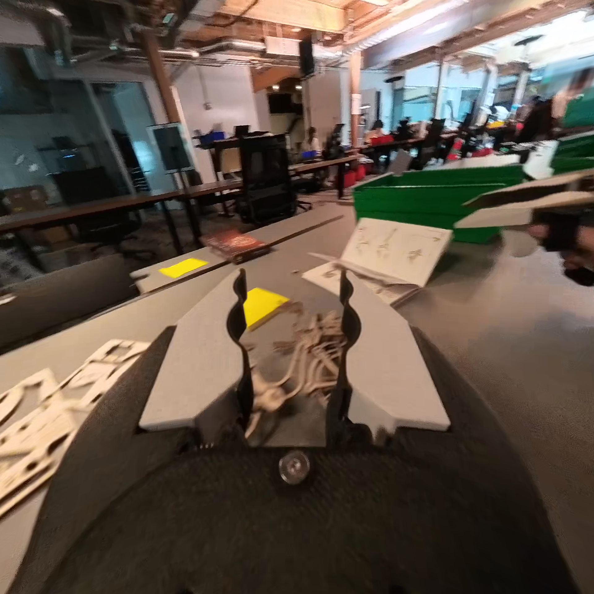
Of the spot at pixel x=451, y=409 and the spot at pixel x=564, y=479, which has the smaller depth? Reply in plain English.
Looking at the spot at pixel x=451, y=409 and the spot at pixel x=564, y=479, the camera sits closer to the spot at pixel x=451, y=409.

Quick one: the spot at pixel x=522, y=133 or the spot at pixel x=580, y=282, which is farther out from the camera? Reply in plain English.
Depth comparison of the spot at pixel x=580, y=282 and the spot at pixel x=522, y=133: the farther is the spot at pixel x=522, y=133.

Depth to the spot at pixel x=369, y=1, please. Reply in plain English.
The distance from the camera to the spot at pixel x=369, y=1 is 4.628 m.

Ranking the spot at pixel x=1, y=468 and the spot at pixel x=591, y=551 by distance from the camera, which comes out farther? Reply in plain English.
Between the spot at pixel x=591, y=551 and the spot at pixel x=1, y=468, the one that lies farther from the camera is the spot at pixel x=1, y=468.

